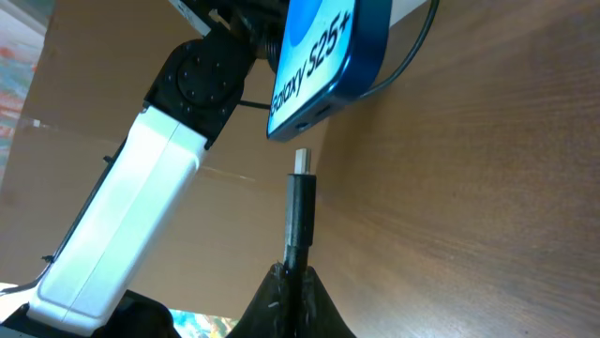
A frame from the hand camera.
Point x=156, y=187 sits 23.4 cm from the camera.
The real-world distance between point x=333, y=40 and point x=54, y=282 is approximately 27.1 cm.
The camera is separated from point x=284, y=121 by 9.6 cm.
